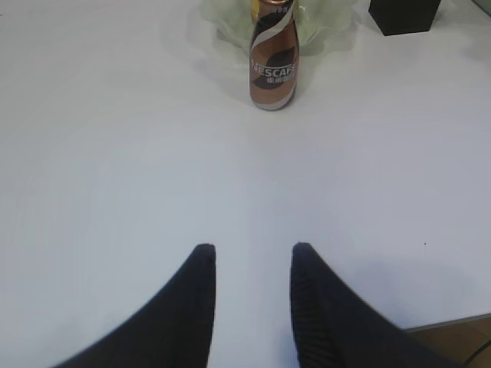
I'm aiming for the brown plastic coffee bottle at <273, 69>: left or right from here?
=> right
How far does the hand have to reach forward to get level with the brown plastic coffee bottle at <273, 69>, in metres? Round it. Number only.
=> 0.33
